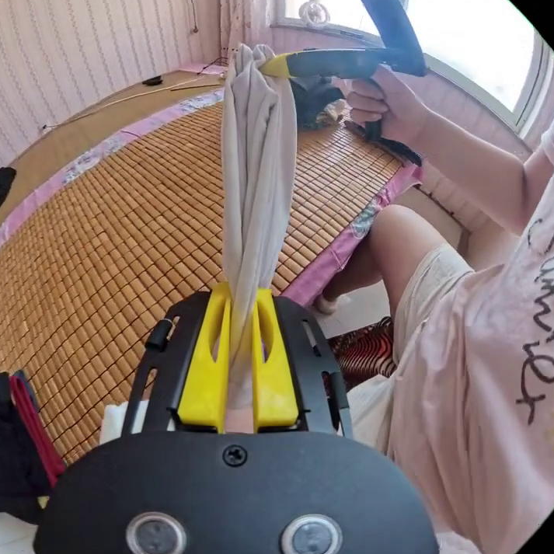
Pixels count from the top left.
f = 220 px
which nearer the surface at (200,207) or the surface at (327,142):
The surface at (200,207)
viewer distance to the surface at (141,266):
37.8 centimeters
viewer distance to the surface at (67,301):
32.3 centimeters
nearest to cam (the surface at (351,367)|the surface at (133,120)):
The surface at (351,367)
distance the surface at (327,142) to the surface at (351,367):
66.2 centimeters
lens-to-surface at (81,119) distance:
73.2 centimeters
